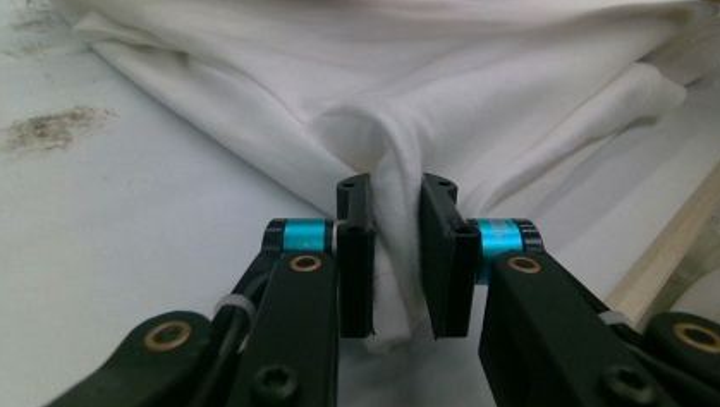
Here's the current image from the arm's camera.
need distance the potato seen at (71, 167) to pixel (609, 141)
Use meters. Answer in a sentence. I'd need a view that shows the potato, and this one doesn't.
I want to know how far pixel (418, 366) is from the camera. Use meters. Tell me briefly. About 0.089 m.
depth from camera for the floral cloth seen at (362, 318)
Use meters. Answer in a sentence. No floral cloth in view, so I can't say.
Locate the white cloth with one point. (476, 93)
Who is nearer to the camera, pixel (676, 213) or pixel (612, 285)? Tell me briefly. Looks like pixel (612, 285).
